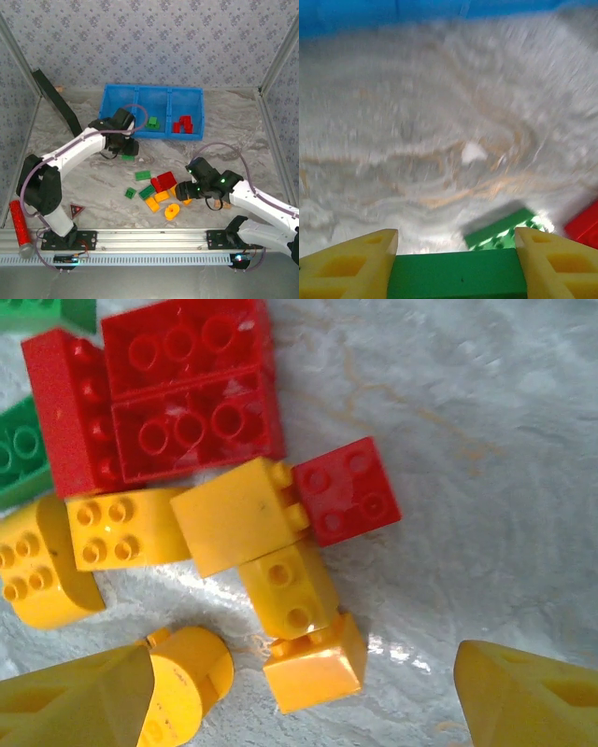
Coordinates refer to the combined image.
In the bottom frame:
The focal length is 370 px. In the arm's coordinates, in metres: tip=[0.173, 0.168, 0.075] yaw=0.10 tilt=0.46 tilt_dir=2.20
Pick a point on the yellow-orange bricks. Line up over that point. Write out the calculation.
Yellow-orange bricks: at (247, 528)
Where the gripper would land: (328, 620)
Offset right in the image ≈ -0.026 m
Offset up in the image ≈ 0.033 m
Image right, in the arm's axes = (cos(yaw), sin(yaw)) = (cos(0.10), sin(0.10)) = (0.995, 0.100)
Image up, in the arm's axes = (-sin(yaw), cos(yaw)) = (-0.100, 0.995)
Move = offset right × image right + offset up × image up = -0.026 × (0.995, 0.100) + 0.033 × (-0.100, 0.995) = (-0.029, 0.030) m
Target = tip + move = (0.173, 0.168) + (-0.029, 0.030) = (0.144, 0.198) m
Length of the move = √((-0.029)² + 0.030²) = 0.042 m
Already lined up (within 0.02 m)? 0.042 ≥ 0.02, so no
